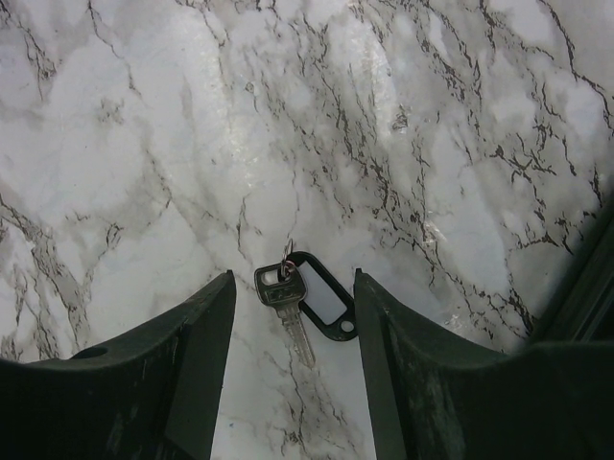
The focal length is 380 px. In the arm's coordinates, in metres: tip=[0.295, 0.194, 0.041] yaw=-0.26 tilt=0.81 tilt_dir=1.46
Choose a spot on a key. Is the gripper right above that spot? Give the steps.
Key: pixel (282, 294)
Going straight down, the gripper lands at: (305, 269)
Error right in the image ≈ -0.011 m
Error up in the image ≈ -0.012 m
Image right, in the arm's axes = (cos(yaw), sin(yaw)) = (cos(-0.26), sin(-0.26)) = (0.966, -0.257)
Image up, in the arm's axes = (-sin(yaw), cos(yaw)) = (0.257, 0.966)
Move = error right × image right + error up × image up = -0.011 × (0.966, -0.257) + (-0.012) × (0.257, 0.966) = (-0.014, -0.009) m
Target = tip + move = (0.295, 0.194) + (-0.014, -0.009) = (0.281, 0.185) m
Length of the move = √((-0.014)² + (-0.009)²) = 0.017 m
Lined up (within 0.02 m)? 0.017 < 0.02, so yes
